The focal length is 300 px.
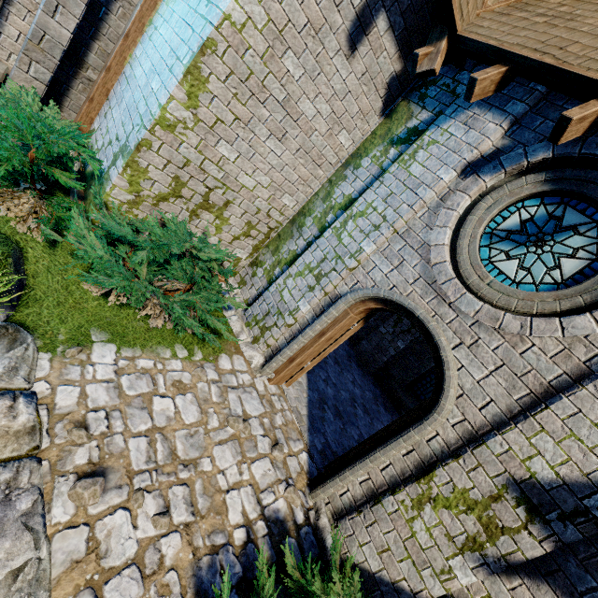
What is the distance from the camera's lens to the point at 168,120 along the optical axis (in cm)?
410

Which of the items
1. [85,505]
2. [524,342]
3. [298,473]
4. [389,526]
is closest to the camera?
[85,505]

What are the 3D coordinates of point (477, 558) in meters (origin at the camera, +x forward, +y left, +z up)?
(3.13, -1.87, -2.71)

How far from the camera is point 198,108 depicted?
4.16 metres

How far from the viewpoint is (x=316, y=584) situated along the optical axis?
2.82 m

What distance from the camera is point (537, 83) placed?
3.91m

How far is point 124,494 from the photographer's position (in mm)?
2988

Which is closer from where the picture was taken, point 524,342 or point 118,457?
point 118,457

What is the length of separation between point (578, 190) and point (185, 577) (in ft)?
19.6

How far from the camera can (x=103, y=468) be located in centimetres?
303

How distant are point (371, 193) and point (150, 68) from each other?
3.94m

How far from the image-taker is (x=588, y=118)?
323 centimetres

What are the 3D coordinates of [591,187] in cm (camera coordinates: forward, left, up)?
(352, -345, 132)

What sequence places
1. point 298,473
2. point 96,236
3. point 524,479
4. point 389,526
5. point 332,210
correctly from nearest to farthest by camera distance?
point 524,479 < point 389,526 < point 96,236 < point 298,473 < point 332,210

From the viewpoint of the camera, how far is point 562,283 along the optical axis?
11.7 feet

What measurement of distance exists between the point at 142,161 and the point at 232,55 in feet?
6.15

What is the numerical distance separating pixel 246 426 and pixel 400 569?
2510mm

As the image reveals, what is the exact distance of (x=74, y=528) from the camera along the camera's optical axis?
262cm

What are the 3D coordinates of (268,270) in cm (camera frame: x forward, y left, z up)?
(632, 64, 60)

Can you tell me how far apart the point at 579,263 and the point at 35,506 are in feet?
19.8

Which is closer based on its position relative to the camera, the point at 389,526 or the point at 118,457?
the point at 118,457

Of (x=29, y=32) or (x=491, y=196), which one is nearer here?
(x=491, y=196)

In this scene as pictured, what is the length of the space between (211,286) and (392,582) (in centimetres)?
468
